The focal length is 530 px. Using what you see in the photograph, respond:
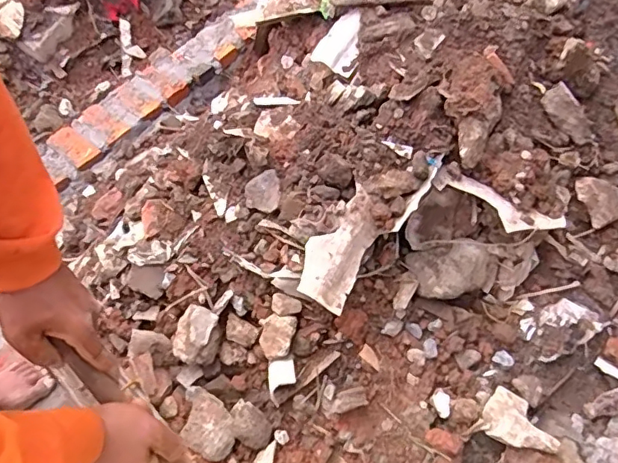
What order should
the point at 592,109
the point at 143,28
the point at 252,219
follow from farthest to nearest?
the point at 143,28 → the point at 592,109 → the point at 252,219

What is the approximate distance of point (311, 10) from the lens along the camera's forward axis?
1156 mm

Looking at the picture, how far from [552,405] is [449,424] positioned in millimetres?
222

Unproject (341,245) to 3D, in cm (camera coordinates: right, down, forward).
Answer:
(5.4, 2.3, 90.1)

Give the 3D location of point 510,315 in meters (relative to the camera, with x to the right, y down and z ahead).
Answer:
(0.396, 0.164, 1.048)

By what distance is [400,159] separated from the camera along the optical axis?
0.964 m

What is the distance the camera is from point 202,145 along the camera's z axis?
3.398 ft

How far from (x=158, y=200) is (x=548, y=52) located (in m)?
0.815

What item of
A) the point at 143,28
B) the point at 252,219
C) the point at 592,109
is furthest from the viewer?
the point at 143,28

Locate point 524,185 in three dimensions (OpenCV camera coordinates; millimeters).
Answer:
(389, -83, 959)

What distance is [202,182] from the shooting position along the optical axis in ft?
3.332

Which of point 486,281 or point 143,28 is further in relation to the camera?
point 143,28

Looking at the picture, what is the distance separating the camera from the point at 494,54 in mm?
995

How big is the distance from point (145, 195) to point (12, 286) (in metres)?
0.656

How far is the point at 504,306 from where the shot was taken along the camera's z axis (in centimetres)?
105.7

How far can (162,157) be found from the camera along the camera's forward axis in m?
1.132

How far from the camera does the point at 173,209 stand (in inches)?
41.23

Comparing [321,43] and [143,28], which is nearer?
[321,43]

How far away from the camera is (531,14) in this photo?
1.003 metres

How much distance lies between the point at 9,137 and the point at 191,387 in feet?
2.346

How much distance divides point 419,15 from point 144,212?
0.686 metres

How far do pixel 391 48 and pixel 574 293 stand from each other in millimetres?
603
